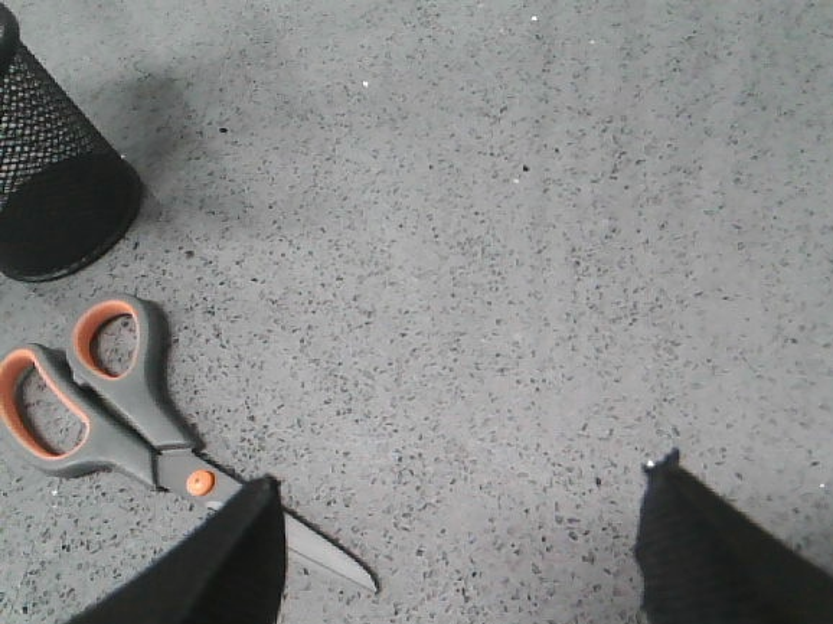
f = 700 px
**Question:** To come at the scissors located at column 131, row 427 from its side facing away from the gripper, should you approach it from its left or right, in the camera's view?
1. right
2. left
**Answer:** 2

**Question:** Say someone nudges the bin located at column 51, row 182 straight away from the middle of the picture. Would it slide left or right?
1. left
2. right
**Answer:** 1

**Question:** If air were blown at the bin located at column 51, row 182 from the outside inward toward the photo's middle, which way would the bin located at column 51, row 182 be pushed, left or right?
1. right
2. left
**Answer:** 1

